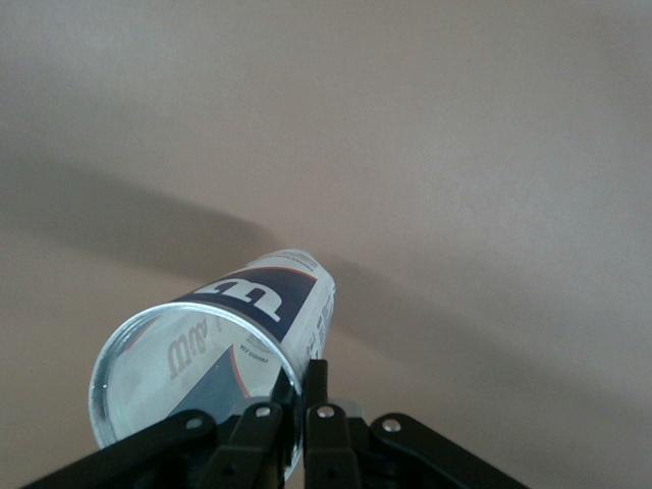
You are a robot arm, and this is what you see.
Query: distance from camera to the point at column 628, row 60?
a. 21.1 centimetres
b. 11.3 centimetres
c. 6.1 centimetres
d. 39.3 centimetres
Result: d
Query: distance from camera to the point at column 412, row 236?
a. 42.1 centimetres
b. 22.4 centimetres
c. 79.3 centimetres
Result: a
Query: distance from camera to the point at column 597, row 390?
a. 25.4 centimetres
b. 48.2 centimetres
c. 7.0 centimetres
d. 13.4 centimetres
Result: b
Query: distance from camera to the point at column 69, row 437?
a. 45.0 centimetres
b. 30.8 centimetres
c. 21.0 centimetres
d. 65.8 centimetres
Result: a
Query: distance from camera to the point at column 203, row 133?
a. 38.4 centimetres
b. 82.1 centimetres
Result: a
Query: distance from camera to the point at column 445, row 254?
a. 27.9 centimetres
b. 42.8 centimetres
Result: b
